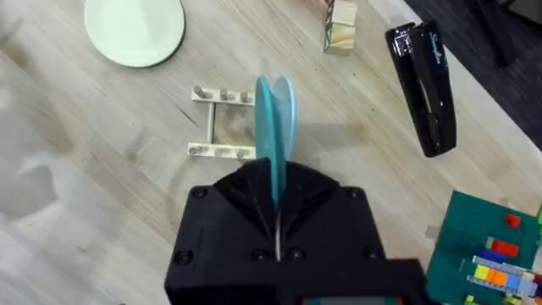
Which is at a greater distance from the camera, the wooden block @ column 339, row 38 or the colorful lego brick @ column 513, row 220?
The colorful lego brick is further away.
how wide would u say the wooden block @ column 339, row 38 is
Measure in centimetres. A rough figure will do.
That'd be about 3 cm.
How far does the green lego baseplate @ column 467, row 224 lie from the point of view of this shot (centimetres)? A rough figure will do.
Estimated at 45 cm.
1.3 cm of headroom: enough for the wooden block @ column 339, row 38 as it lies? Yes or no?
No.
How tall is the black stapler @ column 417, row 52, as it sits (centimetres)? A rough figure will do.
It's 6 cm tall.
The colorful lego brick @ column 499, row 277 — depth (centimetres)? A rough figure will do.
38 cm from the camera.
